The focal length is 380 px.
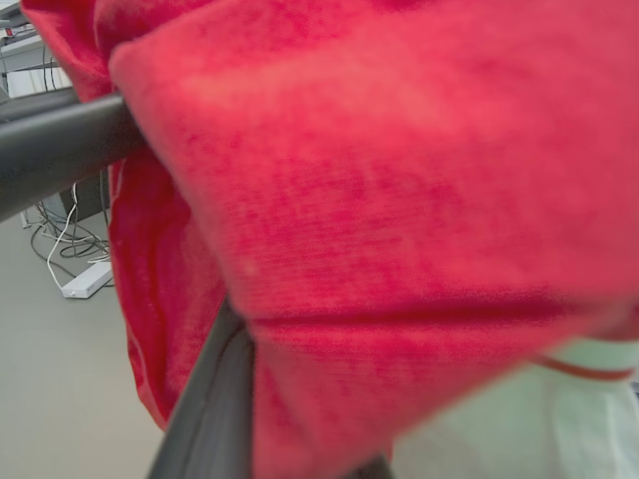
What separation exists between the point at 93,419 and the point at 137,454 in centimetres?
14.4

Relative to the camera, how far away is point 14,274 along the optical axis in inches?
50.36

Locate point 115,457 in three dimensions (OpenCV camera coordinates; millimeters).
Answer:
(-361, 390, 634)

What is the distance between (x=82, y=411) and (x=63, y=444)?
7.7 centimetres

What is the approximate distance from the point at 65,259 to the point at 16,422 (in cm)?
81.4

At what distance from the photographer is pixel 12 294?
1158mm

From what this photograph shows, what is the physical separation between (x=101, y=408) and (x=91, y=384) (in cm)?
9.1

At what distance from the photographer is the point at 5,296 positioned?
3.746 feet

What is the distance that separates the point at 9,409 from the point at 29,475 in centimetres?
20.3

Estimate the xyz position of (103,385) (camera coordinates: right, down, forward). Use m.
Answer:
(-0.476, 0.324, 0.787)

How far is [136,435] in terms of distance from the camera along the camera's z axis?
2.221 ft

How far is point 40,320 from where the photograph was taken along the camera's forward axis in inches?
40.10

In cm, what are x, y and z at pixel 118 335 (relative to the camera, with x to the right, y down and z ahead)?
(-52.9, 25.3, 94.5)

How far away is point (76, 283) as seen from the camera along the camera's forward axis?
115.2cm

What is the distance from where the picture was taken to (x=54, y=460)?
63.0 centimetres

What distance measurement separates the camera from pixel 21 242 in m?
1.543

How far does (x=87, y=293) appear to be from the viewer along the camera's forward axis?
3.660 feet

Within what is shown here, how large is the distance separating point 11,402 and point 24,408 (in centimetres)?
4.4
